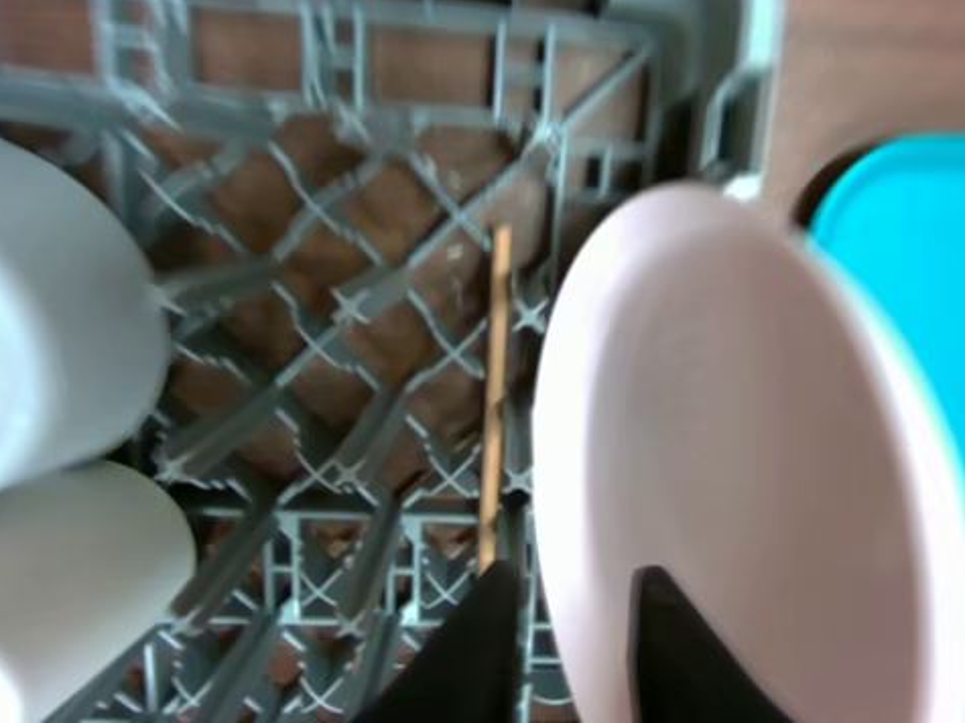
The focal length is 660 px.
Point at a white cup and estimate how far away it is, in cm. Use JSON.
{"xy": [45, 323], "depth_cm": 18.4}
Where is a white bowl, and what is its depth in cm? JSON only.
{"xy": [746, 457], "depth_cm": 17.2}
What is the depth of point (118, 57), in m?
0.243
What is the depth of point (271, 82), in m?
0.256
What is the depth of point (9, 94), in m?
0.239
